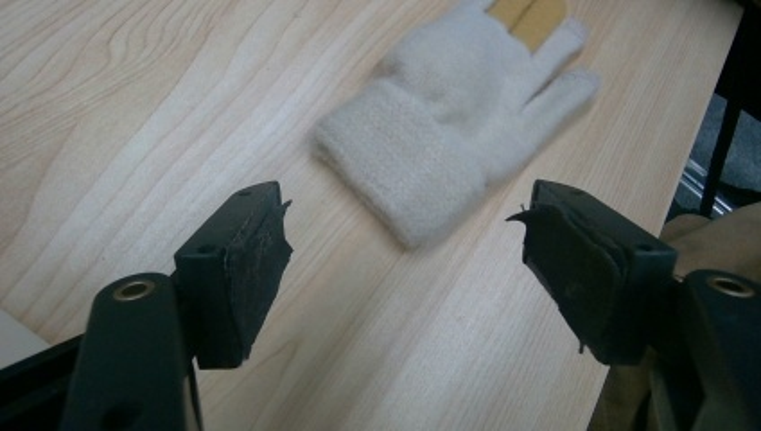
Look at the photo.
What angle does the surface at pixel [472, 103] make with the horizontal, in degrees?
40
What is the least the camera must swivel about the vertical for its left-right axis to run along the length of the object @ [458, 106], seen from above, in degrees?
45
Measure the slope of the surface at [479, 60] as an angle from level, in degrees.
24
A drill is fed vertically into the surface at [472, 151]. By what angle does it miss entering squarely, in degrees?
15
